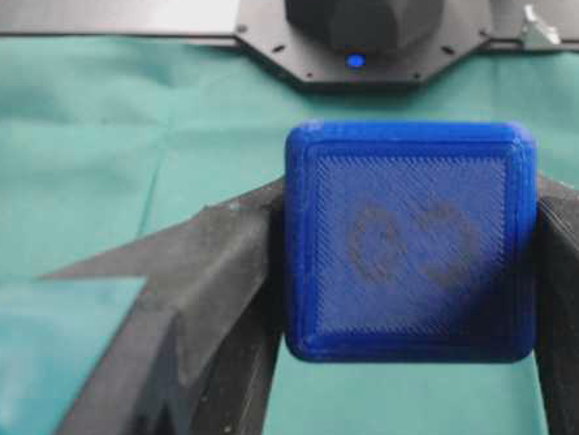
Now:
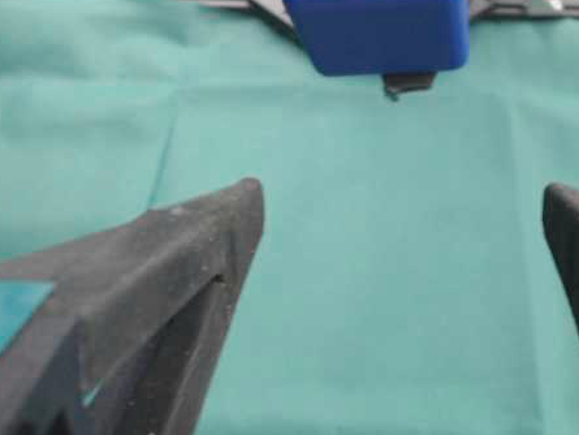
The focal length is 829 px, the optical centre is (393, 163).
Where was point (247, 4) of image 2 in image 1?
[235, 43]
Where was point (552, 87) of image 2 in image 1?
[550, 125]
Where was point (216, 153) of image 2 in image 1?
[202, 200]
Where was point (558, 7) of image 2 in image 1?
[556, 40]
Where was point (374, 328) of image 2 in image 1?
[367, 388]
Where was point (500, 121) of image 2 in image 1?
hidden
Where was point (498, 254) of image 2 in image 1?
hidden
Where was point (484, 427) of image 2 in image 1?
out of view
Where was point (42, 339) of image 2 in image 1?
on the gripper
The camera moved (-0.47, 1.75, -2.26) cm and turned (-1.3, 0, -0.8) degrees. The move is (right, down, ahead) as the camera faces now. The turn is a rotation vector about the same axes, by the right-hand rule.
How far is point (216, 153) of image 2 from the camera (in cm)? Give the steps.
Match in image 1: (202, 200)
Lens distortion: small
Without the rotation = (202, 200) rotated by (1.3, 0, 0.8) degrees = (202, 179)
Disparity in y = 179 - 153 = 26 px
Pixels from centre = 179 - 163 = 16 px
Depth = (focal length × move down - pixels from centre × move ahead) / disparity = (829 × 1.75 - 16 × (-2.26)) / 26 = (1450.75 - (-36.16)) / 26 = 1486.91 / 26 = 57.2 cm
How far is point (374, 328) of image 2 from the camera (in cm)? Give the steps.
Match in image 1: (367, 388)
Lens distortion: small
Without the rotation = (367, 388) rotated by (1.3, 0, 0.8) degrees = (364, 368)
Disparity in y = 368 - 328 = 40 px
Pixels from centre = 368 - 163 = 205 px
Depth = (focal length × move down - pixels from centre × move ahead) / disparity = (829 × 1.75 - 205 × (-2.26)) / 40 = (1450.75 - (-463.3)) / 40 = 1914.05 / 40 = 47.9 cm
